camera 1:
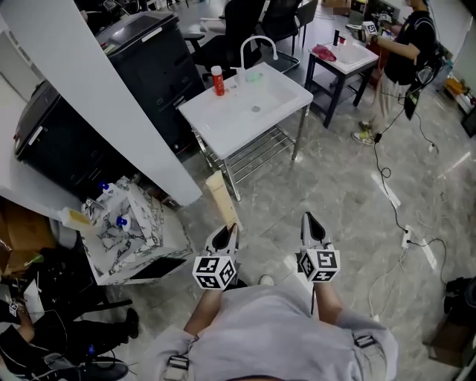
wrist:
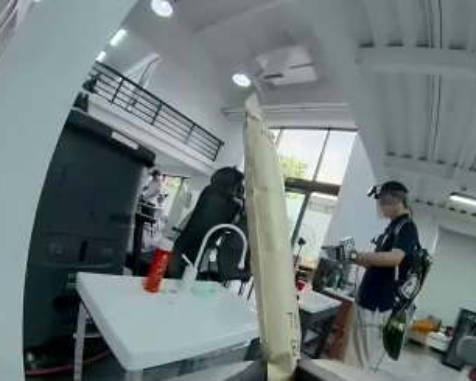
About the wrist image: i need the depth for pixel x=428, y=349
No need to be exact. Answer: Seen from the camera, pixel x=428, y=349 lies at a depth of 278 cm.
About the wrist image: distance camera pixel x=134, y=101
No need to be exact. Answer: Seen from the camera, pixel x=134, y=101 lies at a depth of 562 cm.
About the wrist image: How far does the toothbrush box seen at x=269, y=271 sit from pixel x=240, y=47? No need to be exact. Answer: The real-world distance between pixel x=240, y=47 and the toothbrush box seen at x=269, y=271 is approximately 658 cm.
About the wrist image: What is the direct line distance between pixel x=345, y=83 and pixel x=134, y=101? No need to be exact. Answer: In the real scene, pixel x=345, y=83 and pixel x=134, y=101 are separated by 513 cm, point to point.
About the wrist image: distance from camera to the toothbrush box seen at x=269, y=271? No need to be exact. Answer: As far as I can tell, the toothbrush box seen at x=269, y=271 is 10 cm from the camera.
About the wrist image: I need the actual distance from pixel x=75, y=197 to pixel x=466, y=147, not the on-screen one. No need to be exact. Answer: Between pixel x=75, y=197 and pixel x=466, y=147, the distance is 322 cm.
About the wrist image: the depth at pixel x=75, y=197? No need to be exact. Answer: As far as I can tell, pixel x=75, y=197 is 80 cm from the camera.
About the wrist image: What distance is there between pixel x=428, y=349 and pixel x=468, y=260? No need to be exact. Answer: The estimated distance from pixel x=468, y=260 to pixel x=428, y=349 is 193 cm.
